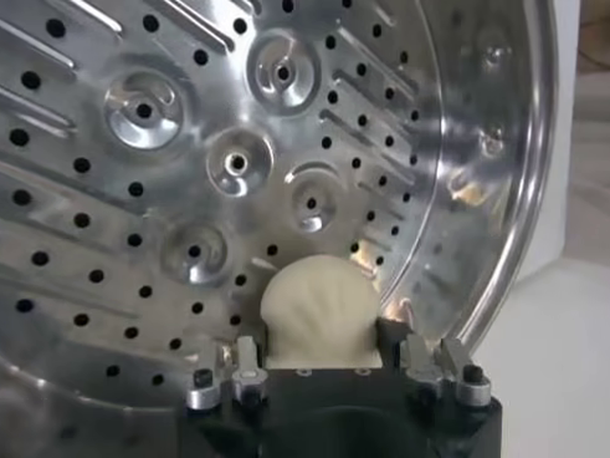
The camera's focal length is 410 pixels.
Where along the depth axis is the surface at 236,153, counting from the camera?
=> Approx. 21.0 cm
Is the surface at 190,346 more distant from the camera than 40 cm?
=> Nope
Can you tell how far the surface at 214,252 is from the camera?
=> Approx. 21.8 cm
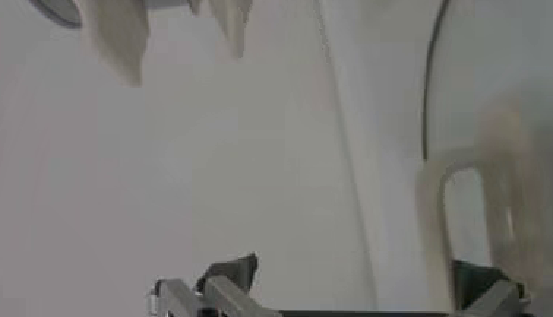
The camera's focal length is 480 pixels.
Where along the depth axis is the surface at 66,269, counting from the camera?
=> Approx. 56.3 cm
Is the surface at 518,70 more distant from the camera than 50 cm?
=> Nope
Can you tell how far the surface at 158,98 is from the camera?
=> Approx. 57.3 cm
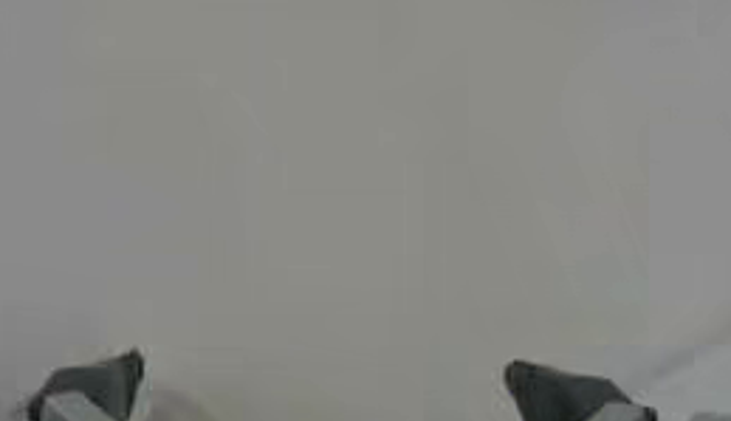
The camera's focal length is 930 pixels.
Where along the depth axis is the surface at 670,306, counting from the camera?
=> Approx. 66.7 cm
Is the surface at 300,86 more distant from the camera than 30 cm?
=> Yep
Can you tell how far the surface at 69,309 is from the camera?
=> Approx. 68.6 cm
